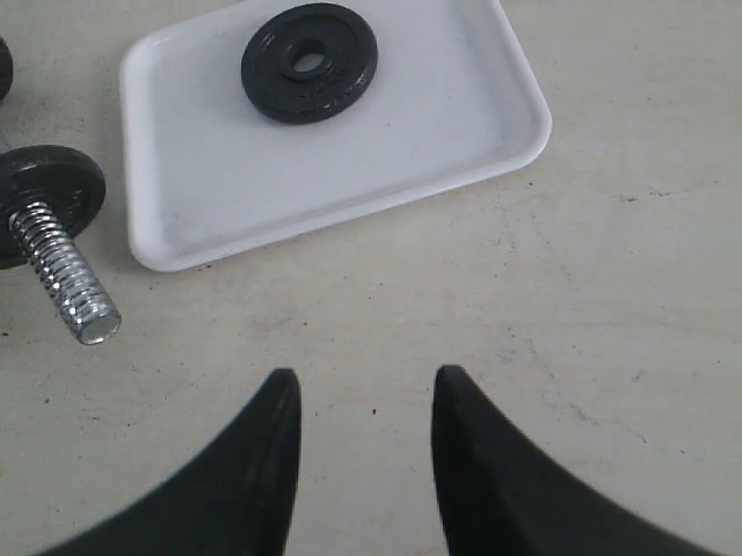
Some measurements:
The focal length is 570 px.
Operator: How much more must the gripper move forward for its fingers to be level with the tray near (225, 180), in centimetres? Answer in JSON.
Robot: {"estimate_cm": 26.0}
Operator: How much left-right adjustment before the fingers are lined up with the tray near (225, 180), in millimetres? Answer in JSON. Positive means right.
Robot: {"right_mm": -88}
